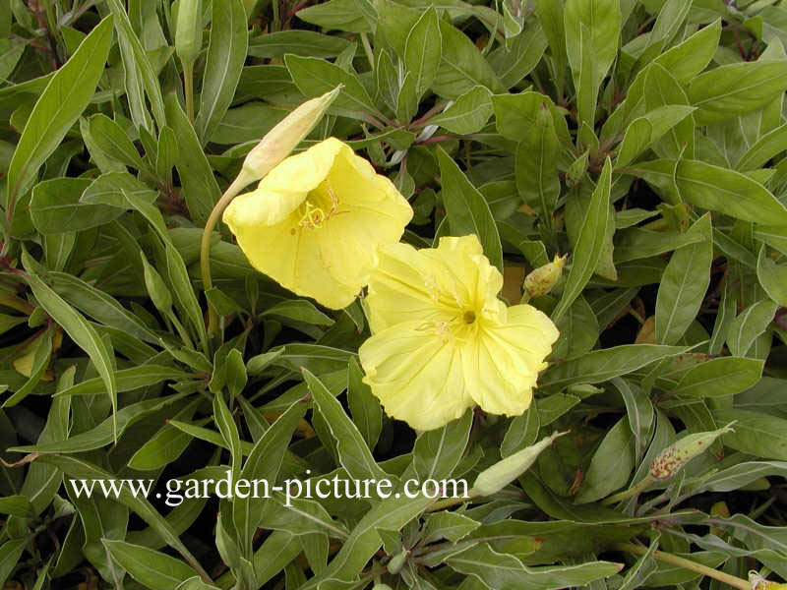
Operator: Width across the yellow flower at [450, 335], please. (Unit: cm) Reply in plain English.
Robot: It measures about 7.7 centimeters.
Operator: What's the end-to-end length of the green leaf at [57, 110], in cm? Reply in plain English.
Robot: 8.0 centimeters.
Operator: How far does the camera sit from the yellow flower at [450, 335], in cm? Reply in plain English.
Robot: It's roughly 45.8 centimeters from the lens.
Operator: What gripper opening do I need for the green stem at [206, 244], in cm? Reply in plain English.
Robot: Best guess: 0.4 centimeters.
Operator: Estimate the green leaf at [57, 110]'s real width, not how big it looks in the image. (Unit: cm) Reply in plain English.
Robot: 1.6 centimeters wide.
